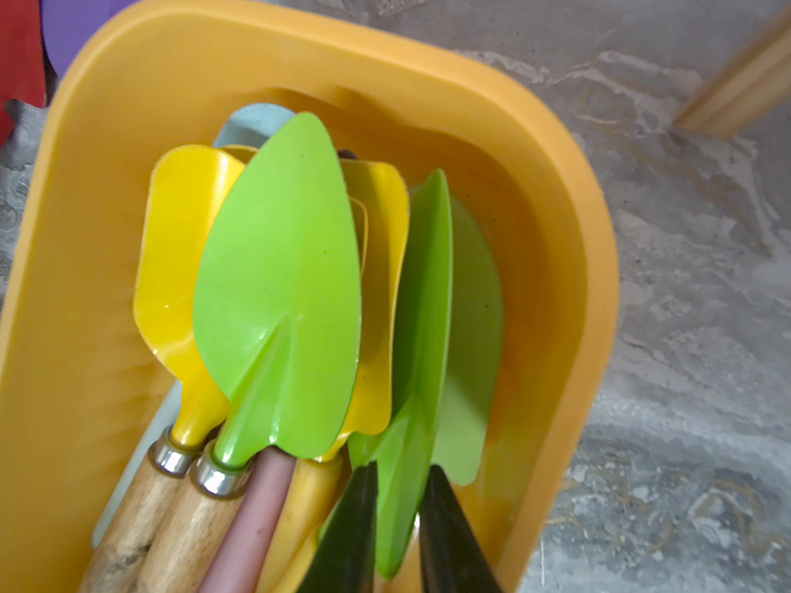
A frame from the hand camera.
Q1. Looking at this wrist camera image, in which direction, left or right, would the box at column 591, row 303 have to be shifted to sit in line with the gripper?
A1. Left.

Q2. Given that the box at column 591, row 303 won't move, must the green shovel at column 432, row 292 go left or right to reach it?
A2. Right.

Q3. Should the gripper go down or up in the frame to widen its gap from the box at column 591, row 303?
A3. Down.

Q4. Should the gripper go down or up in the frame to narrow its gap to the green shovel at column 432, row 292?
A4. Up.

